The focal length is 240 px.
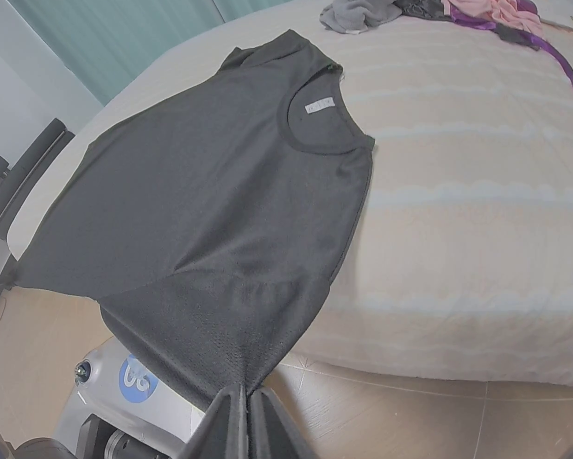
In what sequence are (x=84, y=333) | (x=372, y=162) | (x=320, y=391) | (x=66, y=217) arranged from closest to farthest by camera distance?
(x=372, y=162), (x=66, y=217), (x=320, y=391), (x=84, y=333)

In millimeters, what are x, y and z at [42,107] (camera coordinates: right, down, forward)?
(-2225, -1298, 1460)

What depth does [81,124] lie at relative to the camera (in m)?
1.872

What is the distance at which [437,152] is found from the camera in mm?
182

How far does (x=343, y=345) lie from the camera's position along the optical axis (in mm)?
220

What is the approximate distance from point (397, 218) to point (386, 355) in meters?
0.146

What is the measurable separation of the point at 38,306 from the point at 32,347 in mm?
289

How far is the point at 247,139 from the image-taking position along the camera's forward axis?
25.0 cm

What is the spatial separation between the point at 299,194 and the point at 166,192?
15.4cm

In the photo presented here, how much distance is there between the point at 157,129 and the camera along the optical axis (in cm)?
36.9

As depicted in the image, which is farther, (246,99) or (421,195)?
(246,99)

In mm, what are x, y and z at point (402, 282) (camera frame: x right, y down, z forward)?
(75, 31, 146)

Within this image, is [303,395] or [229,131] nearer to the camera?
[229,131]

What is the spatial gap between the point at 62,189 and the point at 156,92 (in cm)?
36.9

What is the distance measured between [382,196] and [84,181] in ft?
1.673

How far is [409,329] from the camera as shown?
0.160m

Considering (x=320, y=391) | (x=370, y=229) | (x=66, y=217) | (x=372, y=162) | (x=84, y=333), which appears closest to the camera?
(x=370, y=229)

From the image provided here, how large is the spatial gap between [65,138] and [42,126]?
286 millimetres

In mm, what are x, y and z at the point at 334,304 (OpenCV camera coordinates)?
(35, 52, 165)

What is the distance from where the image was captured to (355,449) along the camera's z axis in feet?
1.171

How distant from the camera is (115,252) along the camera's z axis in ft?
0.738

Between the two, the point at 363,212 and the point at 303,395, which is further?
the point at 303,395

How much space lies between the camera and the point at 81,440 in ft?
0.792
